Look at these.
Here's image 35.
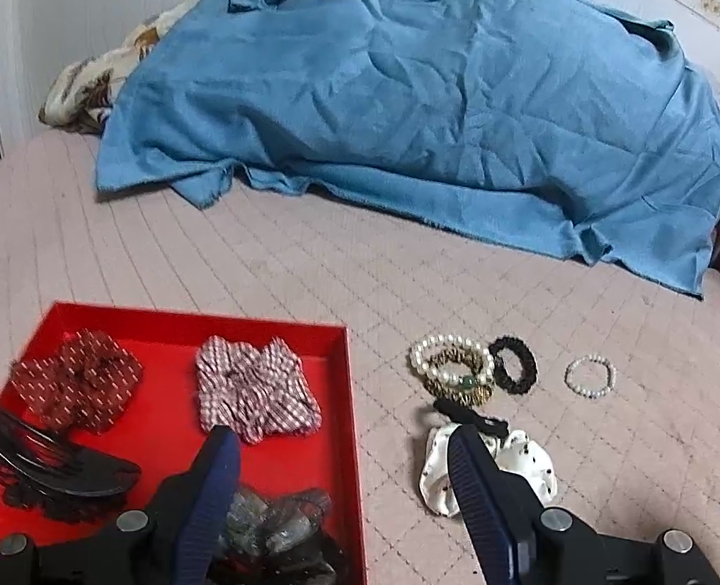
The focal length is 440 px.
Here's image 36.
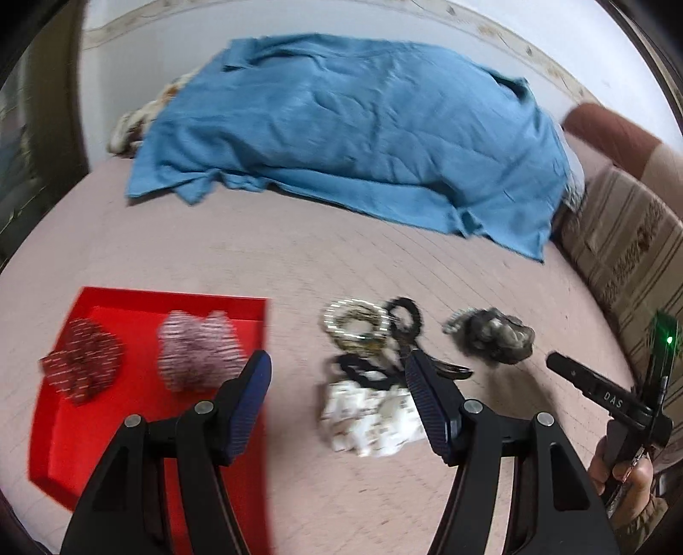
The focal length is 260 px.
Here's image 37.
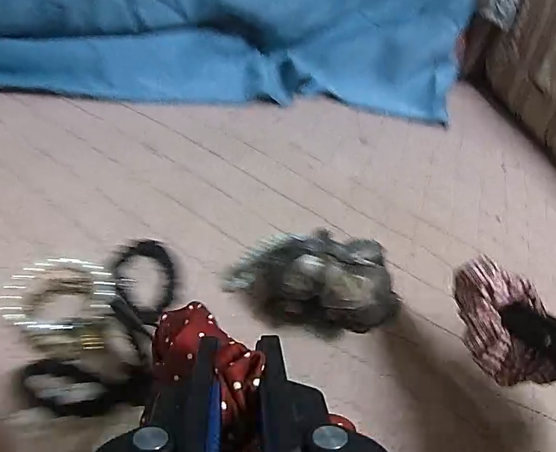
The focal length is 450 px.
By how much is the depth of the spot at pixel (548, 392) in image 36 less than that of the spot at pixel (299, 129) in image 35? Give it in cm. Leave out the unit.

27.6

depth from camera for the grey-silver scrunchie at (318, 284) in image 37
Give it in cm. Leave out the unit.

26.1

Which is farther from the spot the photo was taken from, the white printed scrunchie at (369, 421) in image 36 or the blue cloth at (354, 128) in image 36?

blue cloth

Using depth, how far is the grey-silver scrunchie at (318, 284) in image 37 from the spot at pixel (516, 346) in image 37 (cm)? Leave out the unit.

12.8

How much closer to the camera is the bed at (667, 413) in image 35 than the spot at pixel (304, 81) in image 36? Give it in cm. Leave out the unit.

8.4

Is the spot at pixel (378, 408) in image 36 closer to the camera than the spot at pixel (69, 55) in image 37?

yep

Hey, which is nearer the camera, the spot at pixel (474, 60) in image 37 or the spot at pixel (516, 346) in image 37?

spot at pixel (516, 346) in image 37

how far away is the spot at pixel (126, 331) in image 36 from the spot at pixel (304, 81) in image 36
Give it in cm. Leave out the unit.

54.3

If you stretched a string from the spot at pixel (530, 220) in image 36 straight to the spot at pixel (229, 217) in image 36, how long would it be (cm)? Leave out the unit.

63.1

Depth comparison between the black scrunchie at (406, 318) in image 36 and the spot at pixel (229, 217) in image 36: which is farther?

spot at pixel (229, 217) in image 36

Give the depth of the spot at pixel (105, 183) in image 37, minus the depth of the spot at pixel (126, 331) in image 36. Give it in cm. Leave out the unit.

12.3

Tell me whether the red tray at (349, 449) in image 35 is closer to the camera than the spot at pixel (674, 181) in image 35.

yep

